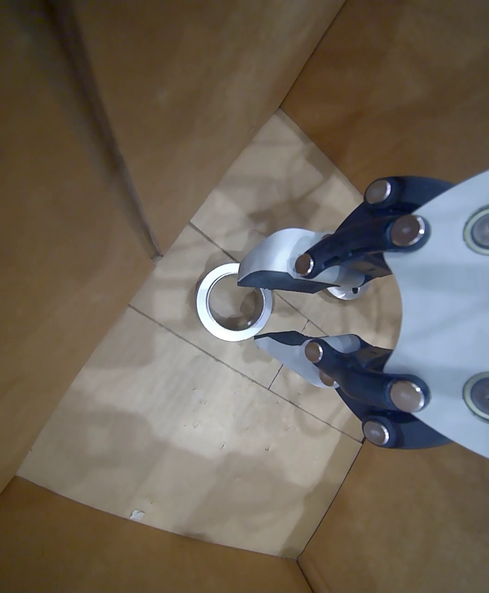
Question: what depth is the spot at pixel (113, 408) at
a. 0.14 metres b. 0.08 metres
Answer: a. 0.14 metres

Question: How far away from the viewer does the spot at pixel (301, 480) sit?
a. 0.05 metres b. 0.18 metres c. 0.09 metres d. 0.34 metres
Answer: b. 0.18 metres

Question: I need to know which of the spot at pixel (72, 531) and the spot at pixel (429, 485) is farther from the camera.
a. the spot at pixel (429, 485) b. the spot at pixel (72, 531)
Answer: a. the spot at pixel (429, 485)

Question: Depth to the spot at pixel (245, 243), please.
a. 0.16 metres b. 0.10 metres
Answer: a. 0.16 metres

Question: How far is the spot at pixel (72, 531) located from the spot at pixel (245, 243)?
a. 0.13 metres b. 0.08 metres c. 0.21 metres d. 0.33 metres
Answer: c. 0.21 metres

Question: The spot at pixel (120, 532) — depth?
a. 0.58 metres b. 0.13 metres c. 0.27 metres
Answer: b. 0.13 metres

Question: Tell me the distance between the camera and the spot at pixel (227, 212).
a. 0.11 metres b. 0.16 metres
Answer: b. 0.16 metres

